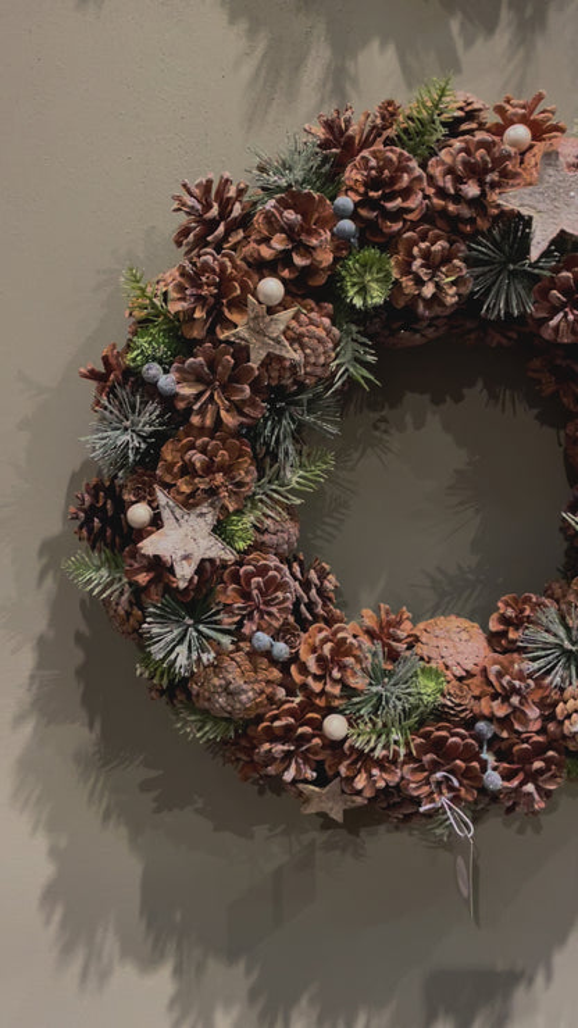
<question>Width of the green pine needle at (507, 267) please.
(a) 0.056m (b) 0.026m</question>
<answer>(a) 0.056m</answer>
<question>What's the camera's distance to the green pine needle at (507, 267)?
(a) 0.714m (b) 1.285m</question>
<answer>(a) 0.714m</answer>
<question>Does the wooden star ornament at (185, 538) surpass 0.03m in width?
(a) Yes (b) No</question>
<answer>(a) Yes</answer>
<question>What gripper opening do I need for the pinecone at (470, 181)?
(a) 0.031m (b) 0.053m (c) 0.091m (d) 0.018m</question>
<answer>(b) 0.053m</answer>
